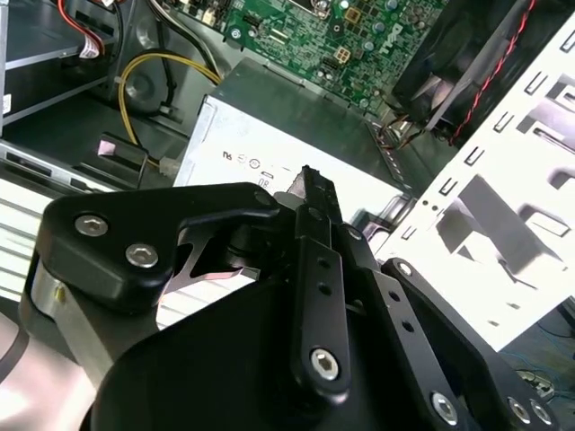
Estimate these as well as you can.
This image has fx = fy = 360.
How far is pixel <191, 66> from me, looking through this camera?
From the lens, pixel <191, 66> is about 0.334 meters away.
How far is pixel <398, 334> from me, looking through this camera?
From the lens, pixel <398, 334> is about 0.079 meters away.
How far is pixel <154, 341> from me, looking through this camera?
From the lens, pixel <154, 341> is about 0.065 meters away.
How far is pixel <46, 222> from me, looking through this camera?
From the lens, pixel <46, 222> is about 0.073 meters away.
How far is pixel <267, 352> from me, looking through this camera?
From the lens, pixel <267, 352> is about 0.072 meters away.
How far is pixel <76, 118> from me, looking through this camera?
From the lens, pixel <76, 118> is about 0.288 meters away.
